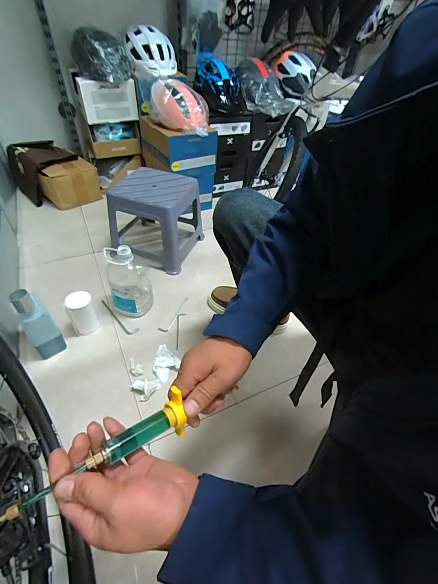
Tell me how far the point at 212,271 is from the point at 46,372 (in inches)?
24.78

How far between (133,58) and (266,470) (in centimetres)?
153.7

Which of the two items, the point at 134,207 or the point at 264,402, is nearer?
the point at 264,402

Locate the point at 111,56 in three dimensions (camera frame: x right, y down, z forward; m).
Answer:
(-0.421, -0.918, 1.130)

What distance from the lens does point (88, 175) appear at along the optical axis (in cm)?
134.6

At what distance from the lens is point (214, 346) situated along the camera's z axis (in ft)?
1.204

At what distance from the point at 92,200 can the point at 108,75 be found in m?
0.523

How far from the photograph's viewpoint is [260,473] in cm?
64.7

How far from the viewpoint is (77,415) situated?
0.702m

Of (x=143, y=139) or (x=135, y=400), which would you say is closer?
(x=135, y=400)

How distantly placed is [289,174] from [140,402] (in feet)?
2.861

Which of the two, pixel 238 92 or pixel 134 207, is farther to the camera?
pixel 238 92

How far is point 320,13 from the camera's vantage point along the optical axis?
1.272m

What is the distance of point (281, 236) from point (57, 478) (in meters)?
0.385

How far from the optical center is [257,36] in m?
1.329

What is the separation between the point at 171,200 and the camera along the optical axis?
96.6 cm

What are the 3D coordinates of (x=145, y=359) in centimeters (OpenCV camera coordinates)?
(-21.4, 19.8, 84.6)

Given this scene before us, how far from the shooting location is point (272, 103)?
4.269 ft

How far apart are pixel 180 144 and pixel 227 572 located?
49.86 inches

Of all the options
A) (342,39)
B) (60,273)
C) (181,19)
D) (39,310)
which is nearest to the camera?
(39,310)

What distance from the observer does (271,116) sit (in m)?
1.320

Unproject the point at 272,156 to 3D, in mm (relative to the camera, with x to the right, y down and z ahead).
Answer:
(214, -537, 1149)

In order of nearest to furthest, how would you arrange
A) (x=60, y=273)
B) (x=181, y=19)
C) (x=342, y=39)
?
(x=342, y=39) < (x=60, y=273) < (x=181, y=19)
